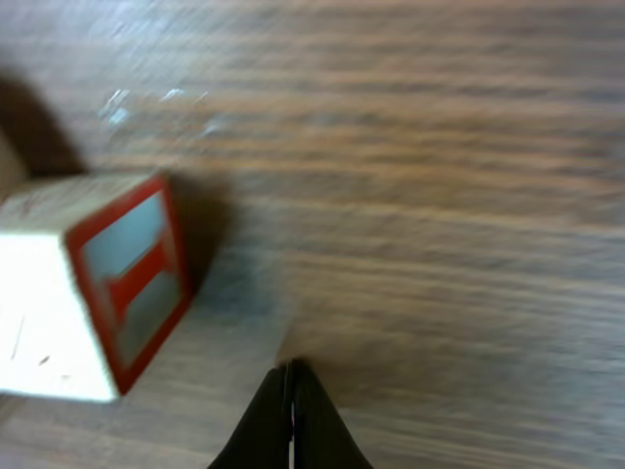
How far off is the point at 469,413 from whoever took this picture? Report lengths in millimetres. I'd estimate 92 mm.
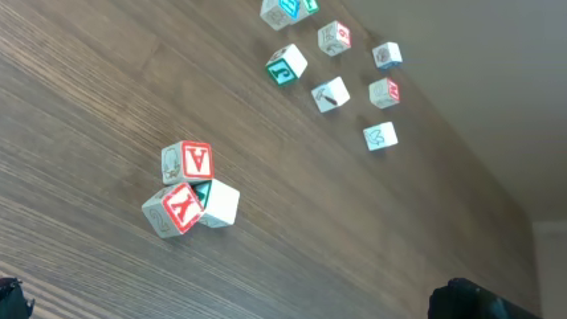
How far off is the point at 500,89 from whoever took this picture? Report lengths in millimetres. I'd estimate 718 mm.
